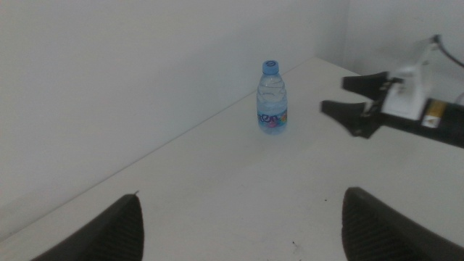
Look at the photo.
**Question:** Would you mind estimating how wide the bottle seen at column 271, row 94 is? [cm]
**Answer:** 6.1 cm

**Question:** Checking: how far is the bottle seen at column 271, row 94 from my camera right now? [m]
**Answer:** 0.649 m

